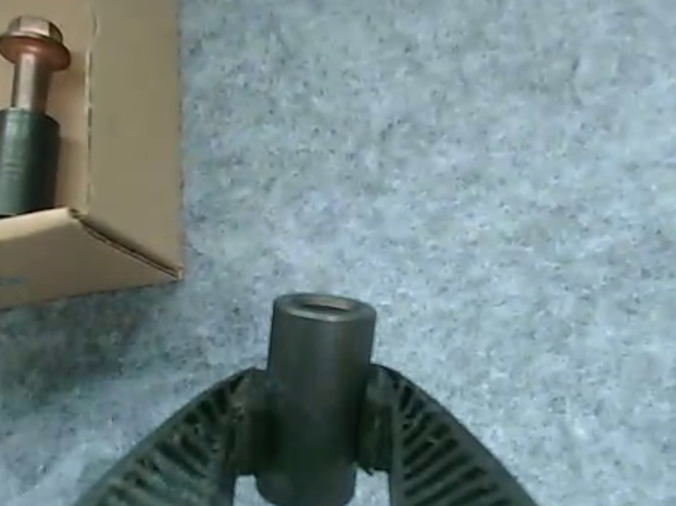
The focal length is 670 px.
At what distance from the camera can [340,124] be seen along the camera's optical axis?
19.7 centimetres

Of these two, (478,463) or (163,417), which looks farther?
(163,417)

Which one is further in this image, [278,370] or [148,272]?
[148,272]

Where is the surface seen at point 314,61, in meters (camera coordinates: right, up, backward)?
(-0.007, 0.058, -0.205)

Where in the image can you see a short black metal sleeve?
[317, 347]

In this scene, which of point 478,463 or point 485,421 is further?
point 485,421

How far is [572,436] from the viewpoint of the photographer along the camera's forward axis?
160 mm

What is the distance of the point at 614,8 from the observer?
0.615ft

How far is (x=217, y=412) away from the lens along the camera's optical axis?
11.1 centimetres

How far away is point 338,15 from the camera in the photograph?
20.7 cm

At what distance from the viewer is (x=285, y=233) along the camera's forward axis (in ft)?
0.63

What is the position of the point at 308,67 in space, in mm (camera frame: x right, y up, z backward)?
(-9, 56, -205)

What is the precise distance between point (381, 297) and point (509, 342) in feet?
0.12

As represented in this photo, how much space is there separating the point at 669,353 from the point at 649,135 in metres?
0.06

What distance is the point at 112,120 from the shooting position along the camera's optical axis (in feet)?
0.55

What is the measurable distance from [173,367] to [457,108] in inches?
4.24

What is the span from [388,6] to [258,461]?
14.4cm

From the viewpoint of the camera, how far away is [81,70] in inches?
8.71
